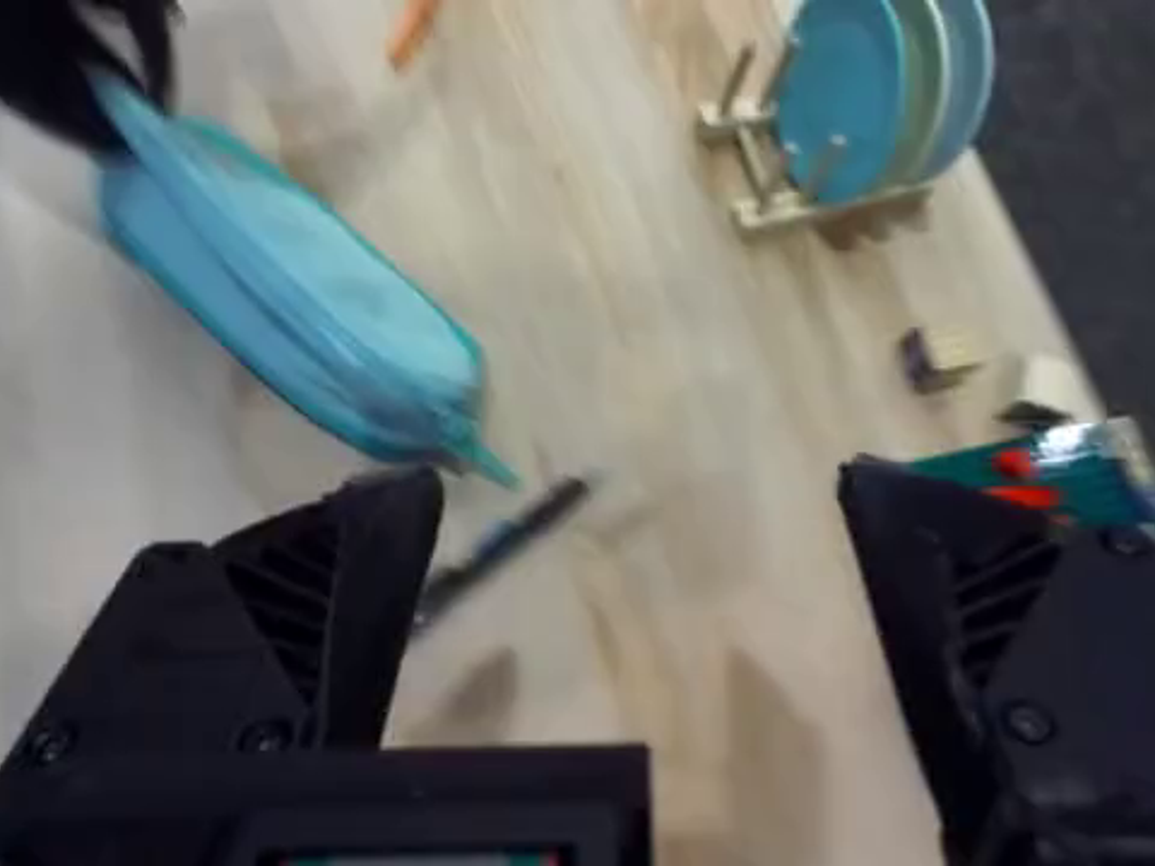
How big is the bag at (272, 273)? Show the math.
Actual size ≈ 22.6 cm
Edge pixels: (122, 137), (505, 484)
Apparent size = sqrt((505 - 122)^2 + (484 - 137)^2) = 517 px
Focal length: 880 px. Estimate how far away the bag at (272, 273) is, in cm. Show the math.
Depth = focal length * actual size / apparent size = 880 * 22.6 / 517 = 38.5 cm
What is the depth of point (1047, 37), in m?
1.82
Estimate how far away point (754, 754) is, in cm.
41.5
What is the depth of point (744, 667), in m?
0.43
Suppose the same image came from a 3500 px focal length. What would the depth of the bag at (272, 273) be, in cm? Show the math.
Depth = focal length * actual size / apparent size = 3500 * 22.6 / 517 = 153.0 cm
